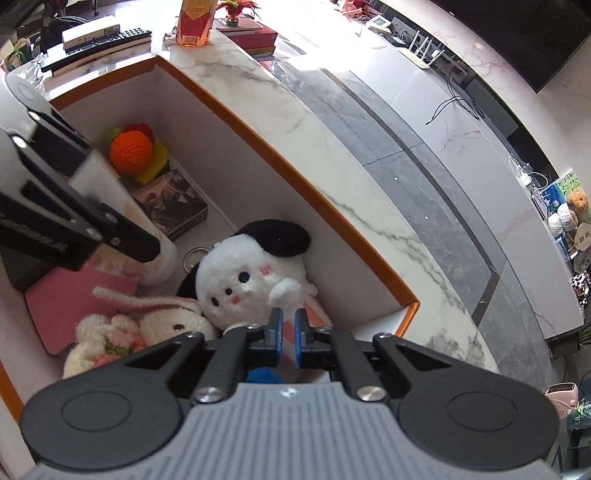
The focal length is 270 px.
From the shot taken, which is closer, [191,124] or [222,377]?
[222,377]

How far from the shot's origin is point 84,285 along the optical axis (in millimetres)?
176

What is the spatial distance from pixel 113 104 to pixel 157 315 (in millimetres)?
190

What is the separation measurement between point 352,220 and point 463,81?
1.53m

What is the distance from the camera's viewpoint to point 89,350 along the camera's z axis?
11.9cm

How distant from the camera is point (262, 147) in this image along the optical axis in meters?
0.17

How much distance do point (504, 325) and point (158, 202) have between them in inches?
54.21

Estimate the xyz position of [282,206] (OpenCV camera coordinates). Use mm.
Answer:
(-6, -29, 192)

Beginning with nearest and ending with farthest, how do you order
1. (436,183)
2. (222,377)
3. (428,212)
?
(222,377) → (428,212) → (436,183)

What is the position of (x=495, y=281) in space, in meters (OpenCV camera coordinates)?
(0.970, 0.154, 1.048)

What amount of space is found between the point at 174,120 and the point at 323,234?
17.2cm

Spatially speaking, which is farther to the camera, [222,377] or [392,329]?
[392,329]

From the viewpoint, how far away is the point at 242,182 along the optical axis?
0.680ft

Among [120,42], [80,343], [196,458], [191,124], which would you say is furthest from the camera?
[120,42]

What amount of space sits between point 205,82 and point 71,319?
36.7 centimetres

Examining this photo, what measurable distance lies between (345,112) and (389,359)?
4.270 ft

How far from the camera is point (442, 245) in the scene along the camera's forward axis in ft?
3.25

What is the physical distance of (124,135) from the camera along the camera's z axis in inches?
7.92

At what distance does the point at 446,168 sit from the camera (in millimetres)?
1270

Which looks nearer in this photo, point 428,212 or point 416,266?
point 416,266

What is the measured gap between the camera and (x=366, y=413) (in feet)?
0.15

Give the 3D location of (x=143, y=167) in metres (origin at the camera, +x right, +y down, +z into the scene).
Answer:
(-0.135, -0.074, 0.220)

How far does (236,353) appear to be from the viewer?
75mm
